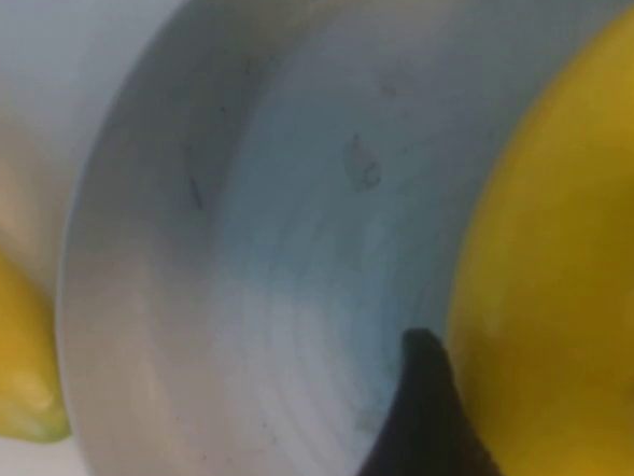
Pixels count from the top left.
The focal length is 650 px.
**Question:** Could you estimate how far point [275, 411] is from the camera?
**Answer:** 0.166 m or so.

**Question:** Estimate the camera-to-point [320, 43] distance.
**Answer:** Estimated at 0.155 m.

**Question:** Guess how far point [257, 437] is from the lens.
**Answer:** It's roughly 0.167 m from the lens.

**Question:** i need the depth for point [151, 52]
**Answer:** Roughly 0.146 m from the viewpoint.

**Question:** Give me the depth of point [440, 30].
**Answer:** Estimated at 0.154 m.

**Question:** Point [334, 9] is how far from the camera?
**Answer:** 0.150 m or so.

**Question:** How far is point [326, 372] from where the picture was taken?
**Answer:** Approximately 0.165 m.

